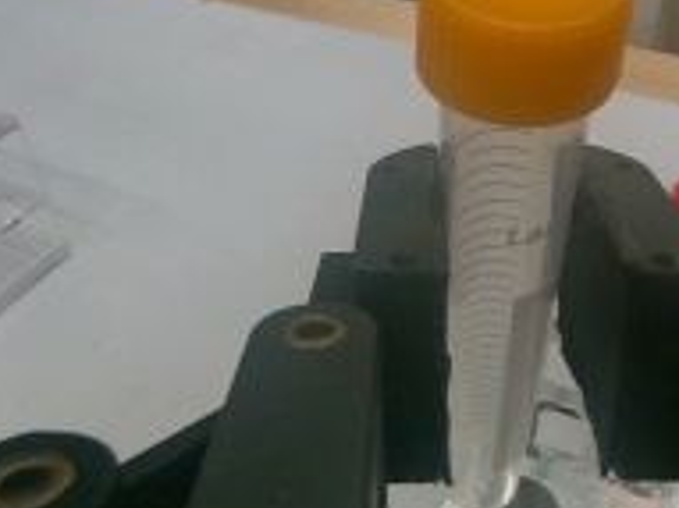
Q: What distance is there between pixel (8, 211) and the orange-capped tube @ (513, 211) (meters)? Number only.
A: 0.305
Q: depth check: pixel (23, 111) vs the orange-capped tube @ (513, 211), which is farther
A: pixel (23, 111)
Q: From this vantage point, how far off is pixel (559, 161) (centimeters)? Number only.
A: 7.6
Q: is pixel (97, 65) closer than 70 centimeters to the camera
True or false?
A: true
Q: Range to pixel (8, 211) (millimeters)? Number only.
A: 343
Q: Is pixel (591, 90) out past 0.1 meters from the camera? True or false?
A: false
